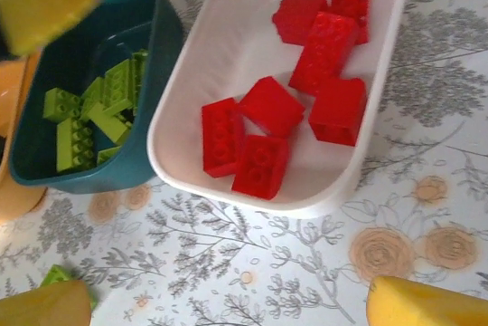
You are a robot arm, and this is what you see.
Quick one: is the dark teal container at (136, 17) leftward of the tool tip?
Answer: Yes
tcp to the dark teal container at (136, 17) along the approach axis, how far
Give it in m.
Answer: Still 0.40 metres.
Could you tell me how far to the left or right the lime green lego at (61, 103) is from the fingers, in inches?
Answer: I'd say 7 inches left.
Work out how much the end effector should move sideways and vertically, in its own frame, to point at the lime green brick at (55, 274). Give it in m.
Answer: Move the gripper 0.16 metres left and 0.17 metres down.
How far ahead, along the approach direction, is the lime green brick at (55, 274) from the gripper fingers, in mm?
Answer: 192 millimetres forward.
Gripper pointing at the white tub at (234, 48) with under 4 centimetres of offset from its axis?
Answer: Yes
